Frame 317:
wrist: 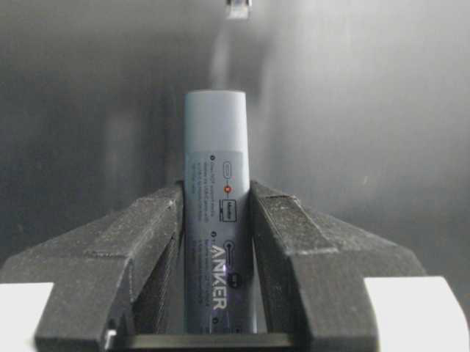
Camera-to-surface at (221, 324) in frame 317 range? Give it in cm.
13.4 cm
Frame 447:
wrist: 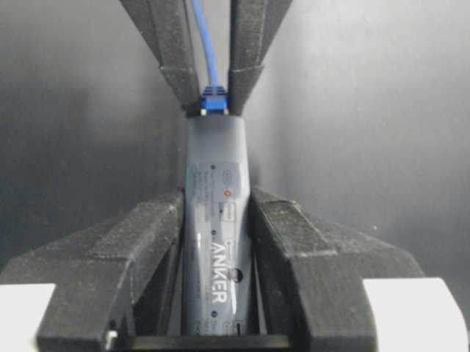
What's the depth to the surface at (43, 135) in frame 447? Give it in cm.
17.7 cm
